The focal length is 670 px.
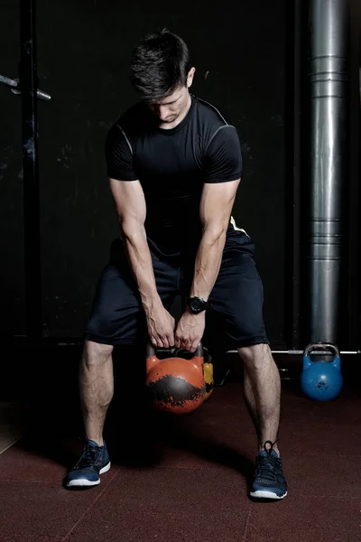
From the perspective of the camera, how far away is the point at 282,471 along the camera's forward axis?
238 cm

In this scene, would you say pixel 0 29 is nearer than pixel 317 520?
No

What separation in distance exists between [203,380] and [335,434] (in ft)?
3.09

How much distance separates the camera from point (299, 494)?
2.31 m

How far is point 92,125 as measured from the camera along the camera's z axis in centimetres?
466

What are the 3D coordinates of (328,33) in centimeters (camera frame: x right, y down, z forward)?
(85, -136, 387)

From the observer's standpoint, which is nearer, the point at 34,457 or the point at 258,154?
the point at 34,457

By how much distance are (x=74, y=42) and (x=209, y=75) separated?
960 millimetres

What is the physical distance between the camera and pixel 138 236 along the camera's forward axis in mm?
2420

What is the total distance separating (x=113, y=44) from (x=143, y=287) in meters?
2.73

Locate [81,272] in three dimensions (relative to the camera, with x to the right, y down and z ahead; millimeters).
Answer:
(-697, 10, 4758)

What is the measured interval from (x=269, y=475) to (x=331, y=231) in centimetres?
196

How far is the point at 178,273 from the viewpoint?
2529 millimetres

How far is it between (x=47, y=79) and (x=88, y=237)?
1.12 m

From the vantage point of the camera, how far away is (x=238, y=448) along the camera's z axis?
110 inches

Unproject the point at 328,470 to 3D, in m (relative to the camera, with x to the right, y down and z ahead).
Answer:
(0.56, 0.75, 2.55)

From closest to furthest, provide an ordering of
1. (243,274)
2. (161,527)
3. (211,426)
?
(161,527), (243,274), (211,426)

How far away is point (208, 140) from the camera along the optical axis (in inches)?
92.1

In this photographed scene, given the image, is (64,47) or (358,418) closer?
(358,418)

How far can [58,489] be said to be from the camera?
2.38 meters

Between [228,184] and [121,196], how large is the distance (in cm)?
39

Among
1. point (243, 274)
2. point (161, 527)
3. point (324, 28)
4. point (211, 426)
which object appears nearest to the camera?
point (161, 527)

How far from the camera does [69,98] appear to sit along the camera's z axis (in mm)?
4656
